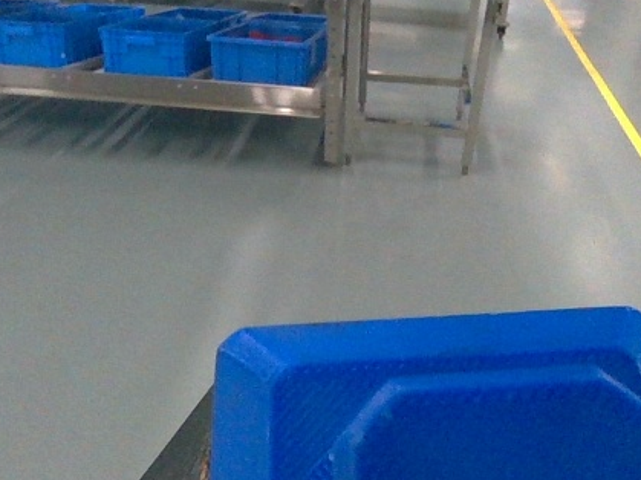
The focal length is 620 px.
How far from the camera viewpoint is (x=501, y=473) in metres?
0.060

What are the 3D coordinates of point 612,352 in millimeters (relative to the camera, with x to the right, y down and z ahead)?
(31, 12, 65)

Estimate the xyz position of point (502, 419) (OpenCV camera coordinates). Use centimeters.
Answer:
(1.8, 1.8, 6.0)

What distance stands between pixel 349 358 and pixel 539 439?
21mm

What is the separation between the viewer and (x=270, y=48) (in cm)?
209.8

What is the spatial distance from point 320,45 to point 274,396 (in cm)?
233.2

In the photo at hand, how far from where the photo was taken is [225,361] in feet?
0.226

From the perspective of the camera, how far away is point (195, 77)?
2.195 meters

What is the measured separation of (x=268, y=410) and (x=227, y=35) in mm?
2397

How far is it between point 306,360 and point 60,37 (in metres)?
2.480

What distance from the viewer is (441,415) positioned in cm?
6.0

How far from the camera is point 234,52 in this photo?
6.971 feet

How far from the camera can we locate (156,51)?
2.185 m

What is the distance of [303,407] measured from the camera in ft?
0.207

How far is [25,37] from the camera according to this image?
7.418 ft

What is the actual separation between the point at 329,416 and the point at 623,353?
32 mm

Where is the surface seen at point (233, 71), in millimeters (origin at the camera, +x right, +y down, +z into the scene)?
(-297, -584, 2157)
